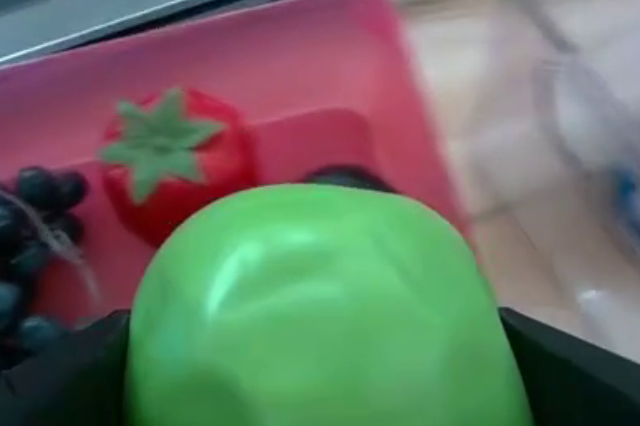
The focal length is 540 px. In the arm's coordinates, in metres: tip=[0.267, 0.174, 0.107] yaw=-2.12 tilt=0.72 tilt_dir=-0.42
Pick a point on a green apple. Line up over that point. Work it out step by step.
Green apple: pixel (322, 355)
Spot straight below the gripper: (318, 328)
Offset right in the image ≈ 0.000 m
Offset up in the image ≈ -0.010 m
Image right, in the arm's axes = (cos(yaw), sin(yaw)) = (cos(-2.12), sin(-2.12)) = (-0.522, -0.853)
Image up, in the arm's axes = (-sin(yaw), cos(yaw)) = (0.853, -0.522)
Move = offset right × image right + offset up × image up = 0.000 × (-0.522, -0.853) + (-0.010) × (0.853, -0.522) = (-0.009, 0.005) m
New position = tip + move = (0.267, 0.174) + (-0.009, 0.005) = (0.258, 0.179) m
Distance to move = √((-0.009)² + 0.005²) = 0.010 m
Lined up to begin with (within 0.02 m)? 0.010 < 0.02, so yes
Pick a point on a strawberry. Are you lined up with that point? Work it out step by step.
Strawberry: pixel (168, 156)
Spot straight below the gripper: (318, 328)
Offset right in the image ≈ -0.054 m
Offset up in the image ≈ 0.077 m
Image right, in the arm's axes = (cos(yaw), sin(yaw)) = (cos(-2.12), sin(-2.12)) = (-0.522, -0.853)
Image up, in the arm's axes = (-sin(yaw), cos(yaw)) = (0.853, -0.522)
Move = offset right × image right + offset up × image up = -0.054 × (-0.522, -0.853) + 0.077 × (0.853, -0.522) = (0.094, 0.006) m
New position = tip + move = (0.267, 0.174) + (0.094, 0.006) = (0.361, 0.180) m
Distance to move = √(0.094² + 0.006²) = 0.094 m
Lined up (within 0.02 m)? 0.094 ≥ 0.02, so no
